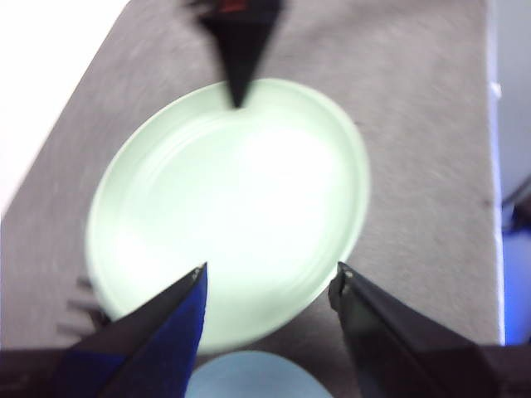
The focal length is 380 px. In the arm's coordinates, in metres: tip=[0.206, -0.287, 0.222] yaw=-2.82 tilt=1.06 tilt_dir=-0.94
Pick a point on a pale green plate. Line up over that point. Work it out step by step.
Pale green plate: at (255, 190)
Spot straight below the gripper: (417, 389)
Gap right in the image: about -0.061 m
Gap up in the image: about 0.120 m
Image right, in the arm's axes = (cos(yaw), sin(yaw)) = (cos(-2.82), sin(-2.82)) = (-0.949, -0.316)
Image up, in the arm's axes = (-sin(yaw), cos(yaw)) = (0.316, -0.949)
Move = gap right * image right + gap up * image up = -0.061 * (-0.949, -0.316) + 0.120 * (0.316, -0.949) = (0.096, -0.095) m
Goal = tip + move = (0.206, -0.287) + (0.096, -0.095) = (0.302, -0.382) m
Distance to move = sqrt(0.096^2 + (-0.095)^2) = 0.135 m
Lined up already (within 0.02 m)? 0.135 >= 0.02, so no
